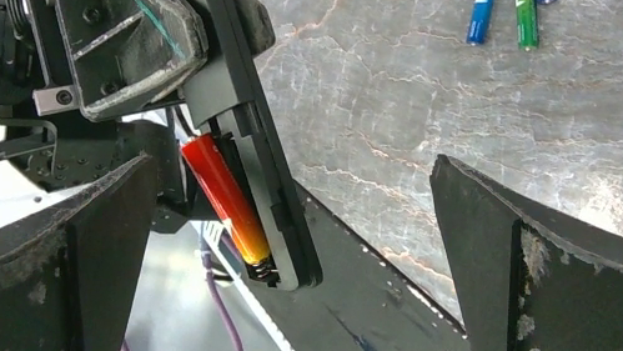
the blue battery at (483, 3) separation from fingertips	21.7 centimetres
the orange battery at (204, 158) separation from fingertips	2.7 centimetres
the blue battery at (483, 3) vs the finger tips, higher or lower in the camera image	higher
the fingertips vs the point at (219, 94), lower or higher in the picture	lower
